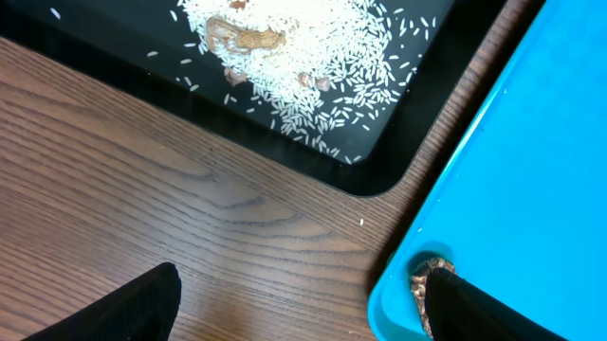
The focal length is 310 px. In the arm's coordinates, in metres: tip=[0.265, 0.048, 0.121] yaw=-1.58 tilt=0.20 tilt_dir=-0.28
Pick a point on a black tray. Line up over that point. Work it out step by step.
Black tray: pixel (108, 31)
Where the gripper would land: (293, 172)
Gap right in the image ≈ -0.115 m
Gap up in the image ≈ 0.091 m
Image right, in the arm's axes = (cos(yaw), sin(yaw)) = (cos(-1.58), sin(-1.58)) = (-0.009, -1.000)
Image up, in the arm's axes = (-sin(yaw), cos(yaw)) = (1.000, -0.009)
Move = gap right * image right + gap up * image up = -0.115 * (-0.009, -1.000) + 0.091 * (1.000, -0.009) = (0.092, 0.114) m
Target = tip + move = (0.265, 0.048) + (0.092, 0.114) = (0.357, 0.162) m
Length of the move = sqrt(0.092^2 + 0.114^2) = 0.146 m
Lined up before moving (within 0.02 m)? 0.146 >= 0.02, so no
